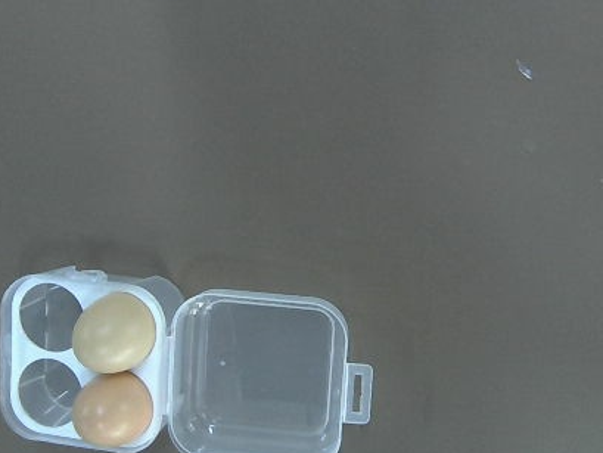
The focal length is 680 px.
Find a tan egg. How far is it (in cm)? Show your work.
Pixel: (117, 331)
Opposite edges: (84, 364), (144, 304)
Size in the image = √((144 - 84)² + (364 - 304)²) = 85 px
Real size ≈ 4.4 cm
Depth = focal length · real size / size in the image = 680 · 4.4 / 85 = 35.2 cm
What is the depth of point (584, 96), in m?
0.373
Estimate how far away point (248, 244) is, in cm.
41.2
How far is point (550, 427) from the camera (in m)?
0.399
